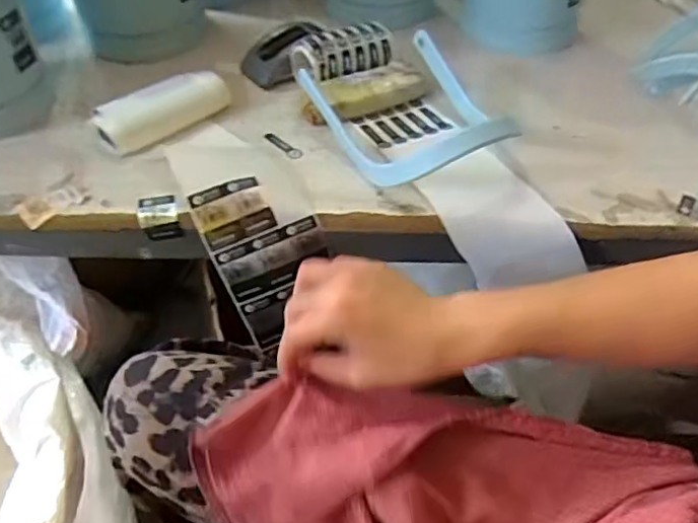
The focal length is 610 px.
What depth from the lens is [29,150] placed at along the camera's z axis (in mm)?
618

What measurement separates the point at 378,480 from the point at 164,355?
7.47 inches

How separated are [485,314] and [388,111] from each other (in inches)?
13.47

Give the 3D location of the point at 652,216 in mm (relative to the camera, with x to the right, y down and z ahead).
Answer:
(280, -42, 558)

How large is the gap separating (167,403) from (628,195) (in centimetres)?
45.1

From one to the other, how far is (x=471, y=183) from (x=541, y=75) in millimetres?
264

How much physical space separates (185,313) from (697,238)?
1.016 meters

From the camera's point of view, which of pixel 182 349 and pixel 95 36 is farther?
pixel 95 36

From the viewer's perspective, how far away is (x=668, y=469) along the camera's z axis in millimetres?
428

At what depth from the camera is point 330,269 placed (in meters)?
0.451

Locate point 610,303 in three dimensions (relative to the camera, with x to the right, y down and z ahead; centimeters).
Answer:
(17.8, 2.9, 41.4)

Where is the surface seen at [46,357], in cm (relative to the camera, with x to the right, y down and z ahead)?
(-26.1, 8.3, 53.7)

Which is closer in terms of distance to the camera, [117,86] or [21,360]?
[21,360]

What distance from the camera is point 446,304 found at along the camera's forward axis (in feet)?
1.355

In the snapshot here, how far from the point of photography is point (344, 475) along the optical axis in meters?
0.419

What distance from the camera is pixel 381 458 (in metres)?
0.424

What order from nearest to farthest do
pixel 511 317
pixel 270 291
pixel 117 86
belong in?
pixel 511 317
pixel 270 291
pixel 117 86

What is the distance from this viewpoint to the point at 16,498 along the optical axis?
1.530ft

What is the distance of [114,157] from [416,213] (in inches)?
11.82

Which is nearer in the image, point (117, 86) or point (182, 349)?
point (182, 349)

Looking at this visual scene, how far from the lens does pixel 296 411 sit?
0.445m

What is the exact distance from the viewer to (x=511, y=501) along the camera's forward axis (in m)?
0.440

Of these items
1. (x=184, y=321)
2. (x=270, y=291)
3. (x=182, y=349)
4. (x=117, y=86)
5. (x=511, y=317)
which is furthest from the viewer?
(x=184, y=321)
